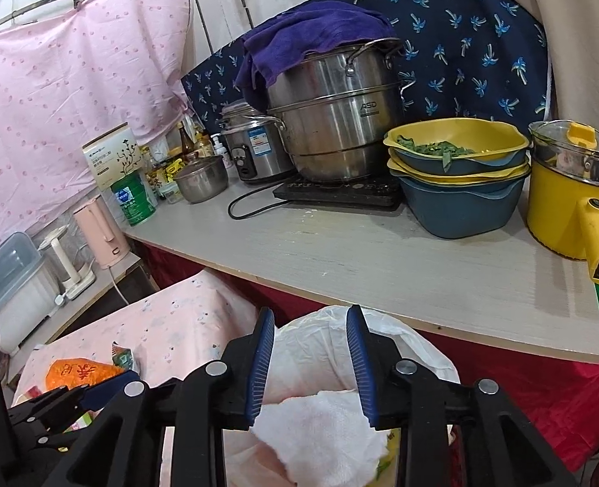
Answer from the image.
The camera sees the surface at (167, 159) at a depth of 110 cm.
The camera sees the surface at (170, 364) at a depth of 35 cm.
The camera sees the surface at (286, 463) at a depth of 27 cm.
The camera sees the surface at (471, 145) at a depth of 41 cm.
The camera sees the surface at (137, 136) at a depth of 106 cm.
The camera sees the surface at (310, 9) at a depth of 37 cm.
